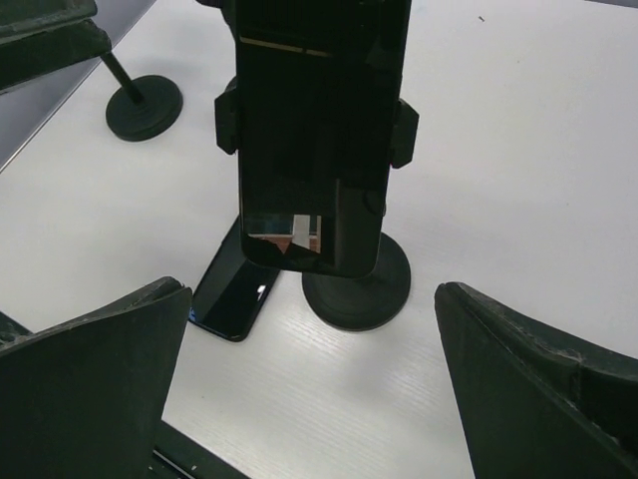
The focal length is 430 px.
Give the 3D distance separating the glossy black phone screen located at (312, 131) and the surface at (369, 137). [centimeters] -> 2.5 cm
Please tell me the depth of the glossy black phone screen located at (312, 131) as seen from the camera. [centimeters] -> 19.1 cm
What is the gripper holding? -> The gripper isn't holding anything; its jaws are open.
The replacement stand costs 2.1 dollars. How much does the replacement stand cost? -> The replacement stand costs 2.1 dollars.
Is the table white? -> Yes, the tabletop is white.
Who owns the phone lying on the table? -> I can't tell from the photo who owns it.
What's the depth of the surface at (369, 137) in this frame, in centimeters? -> 19.1 cm
